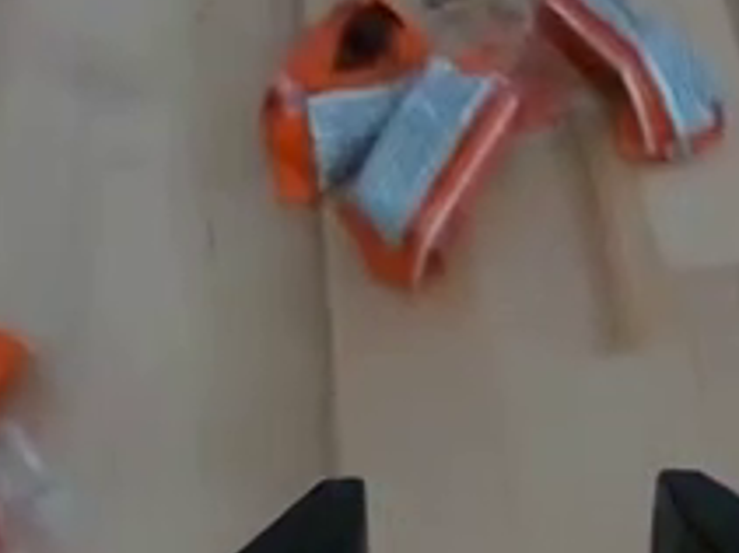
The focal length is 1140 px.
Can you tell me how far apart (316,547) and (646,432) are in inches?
8.47

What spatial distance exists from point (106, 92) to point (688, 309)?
184mm

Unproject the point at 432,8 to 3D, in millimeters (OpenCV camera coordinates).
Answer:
(20, -86, 371)

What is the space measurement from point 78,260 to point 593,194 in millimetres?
147

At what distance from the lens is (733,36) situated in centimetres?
37.0

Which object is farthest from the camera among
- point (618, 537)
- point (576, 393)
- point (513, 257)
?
point (513, 257)

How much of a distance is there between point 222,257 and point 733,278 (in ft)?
0.47

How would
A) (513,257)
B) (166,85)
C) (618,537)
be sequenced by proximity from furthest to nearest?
(166,85) → (513,257) → (618,537)

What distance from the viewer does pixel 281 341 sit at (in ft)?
0.99

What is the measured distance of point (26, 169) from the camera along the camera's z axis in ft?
1.10

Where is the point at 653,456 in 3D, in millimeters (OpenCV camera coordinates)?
(71, 45, 285)

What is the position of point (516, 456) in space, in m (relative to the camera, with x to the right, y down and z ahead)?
(0.037, 0.045, 0.284)

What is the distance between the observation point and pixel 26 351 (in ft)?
0.94

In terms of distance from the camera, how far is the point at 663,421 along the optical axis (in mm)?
290

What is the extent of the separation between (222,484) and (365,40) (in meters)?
0.14

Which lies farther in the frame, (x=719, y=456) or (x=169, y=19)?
(x=169, y=19)

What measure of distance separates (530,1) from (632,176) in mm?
75

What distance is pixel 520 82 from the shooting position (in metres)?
0.34

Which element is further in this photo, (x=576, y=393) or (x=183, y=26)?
(x=183, y=26)

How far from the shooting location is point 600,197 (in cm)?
33.1

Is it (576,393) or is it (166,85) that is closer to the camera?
(576,393)

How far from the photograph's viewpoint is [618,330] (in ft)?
1.00

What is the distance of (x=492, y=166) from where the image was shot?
31.5 centimetres
